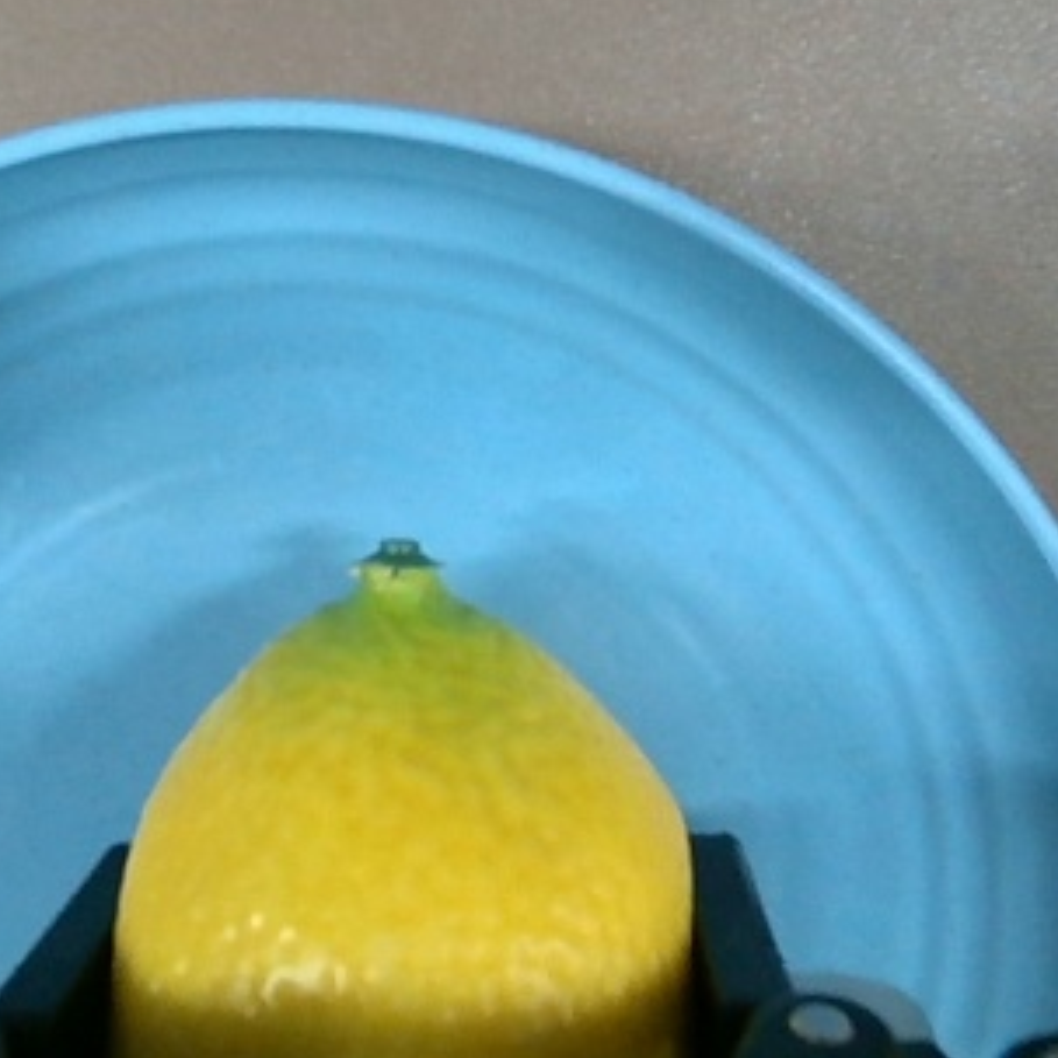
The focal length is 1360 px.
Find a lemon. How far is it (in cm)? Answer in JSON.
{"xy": [406, 906], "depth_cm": 10.9}
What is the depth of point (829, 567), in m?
0.158
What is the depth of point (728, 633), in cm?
16.2
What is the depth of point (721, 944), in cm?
12.9
